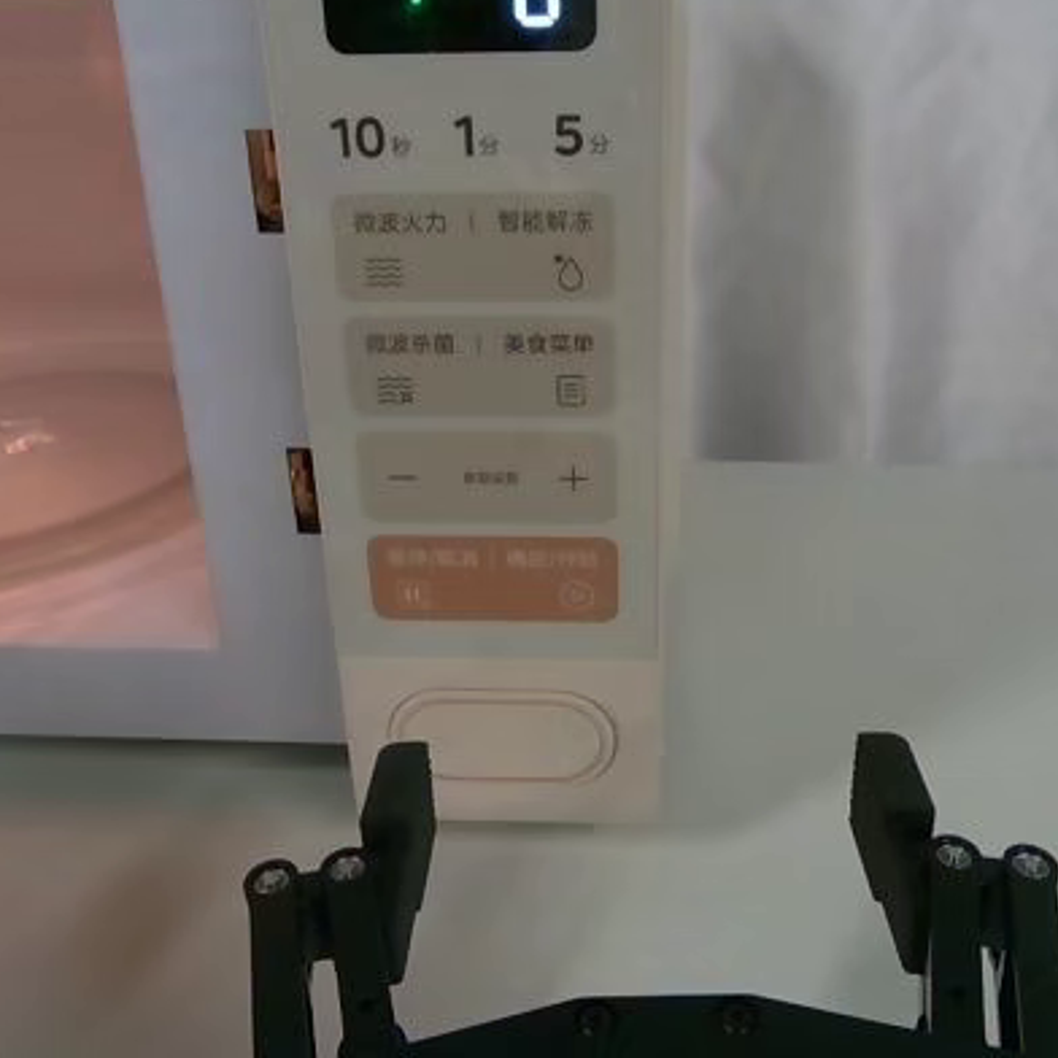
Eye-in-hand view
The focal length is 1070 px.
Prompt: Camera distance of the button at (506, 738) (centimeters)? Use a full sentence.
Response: The camera sees the button at (506, 738) at a depth of 27 centimeters.

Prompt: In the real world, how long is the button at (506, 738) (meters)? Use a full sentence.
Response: End to end, the button at (506, 738) spans about 0.06 meters.

